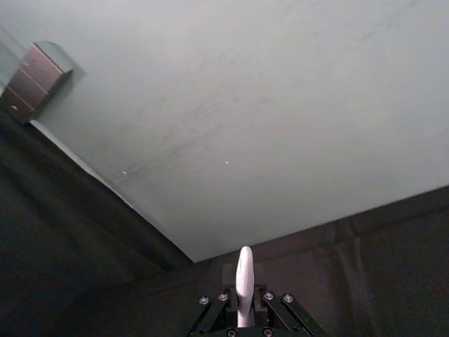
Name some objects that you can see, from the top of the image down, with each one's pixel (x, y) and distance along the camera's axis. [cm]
1. brown metal block: [36, 64], 67.8 cm
2. brown metal block: [21, 83], 72.5 cm
3. brown metal block: [12, 103], 77.2 cm
4. black curtain: [64, 235], 86.9 cm
5. black curtain: [383, 271], 32.5 cm

